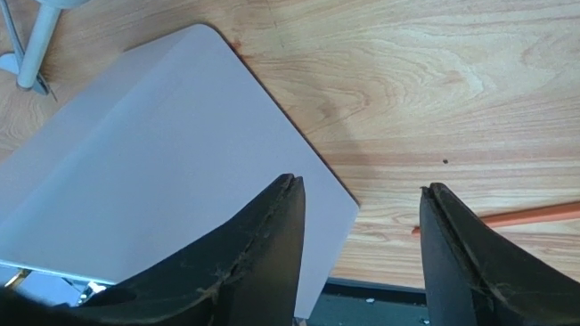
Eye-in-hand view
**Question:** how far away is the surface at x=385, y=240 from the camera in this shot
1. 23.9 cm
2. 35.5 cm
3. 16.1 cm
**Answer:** 2.

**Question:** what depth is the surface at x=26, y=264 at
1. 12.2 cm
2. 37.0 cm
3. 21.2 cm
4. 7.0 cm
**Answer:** 3.

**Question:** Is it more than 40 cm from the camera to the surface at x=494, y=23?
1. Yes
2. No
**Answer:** 2.

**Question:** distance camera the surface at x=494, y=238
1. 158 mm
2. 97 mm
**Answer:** 2.

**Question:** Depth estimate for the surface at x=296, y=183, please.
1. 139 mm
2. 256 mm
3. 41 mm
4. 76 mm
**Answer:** 1.

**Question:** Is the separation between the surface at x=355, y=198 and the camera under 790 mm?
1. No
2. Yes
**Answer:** 2.

